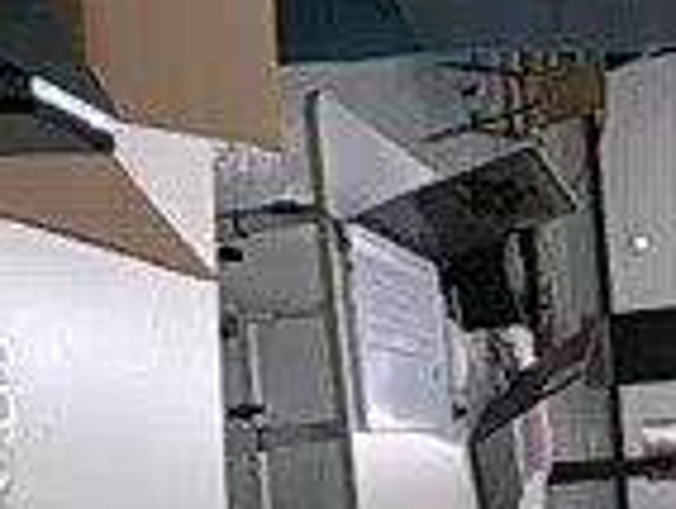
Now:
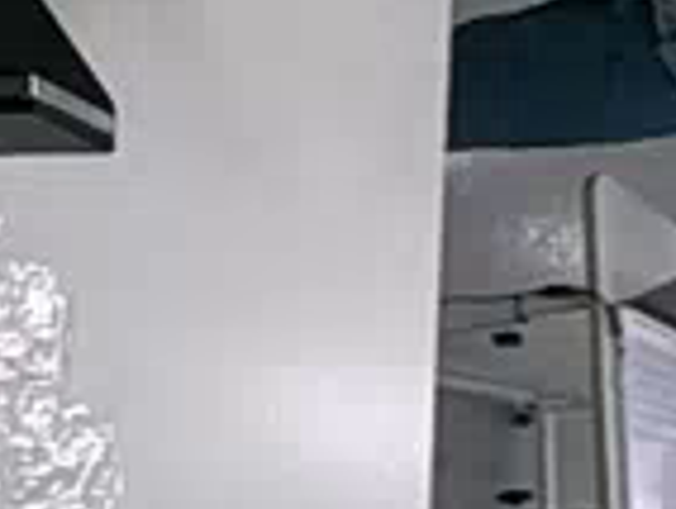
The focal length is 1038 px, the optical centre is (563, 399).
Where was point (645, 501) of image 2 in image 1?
[378, 408]
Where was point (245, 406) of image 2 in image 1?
[64, 338]
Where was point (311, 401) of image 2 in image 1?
[119, 331]
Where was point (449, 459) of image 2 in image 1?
hidden
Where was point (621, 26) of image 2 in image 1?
out of view
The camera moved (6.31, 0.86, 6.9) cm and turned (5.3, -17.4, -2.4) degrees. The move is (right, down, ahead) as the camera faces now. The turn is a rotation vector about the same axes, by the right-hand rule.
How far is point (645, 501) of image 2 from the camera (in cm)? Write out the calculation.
Same point in image 1: (378, 408)
Lens distortion: small
With the camera's turn undone = (378, 408) rotated by (-5.3, 17.4, 2.4) degrees = (694, 504)
Disparity in x = 694 - 645 = 49 px
Pixels from centre = 694 - 563 = 131 px
Depth = (focal length * move right - pixels from centre * move ahead) / disparity = (1038 * 6.31 - 131 * 6.9) / 49 = (6549.78 - 903.9) / 49 = 5645.88 / 49 = 115.2 cm
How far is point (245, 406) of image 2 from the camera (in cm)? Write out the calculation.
Same point in image 1: (64, 338)
Lens distortion: small
With the camera's turn undone = (64, 338) rotated by (-5.3, 17.4, 2.4) degrees = (413, 423)
Disparity in x = 413 - 245 = 168 px
Pixels from centre = 413 - 563 = -150 px
Depth = (focal length * move right - pixels from centre * move ahead) / disparity = (1038 * 6.31 - (-150) * 6.9) / 168 = (6549.78 - (-1035)) / 168 = 7584.78 / 168 = 45.1 cm
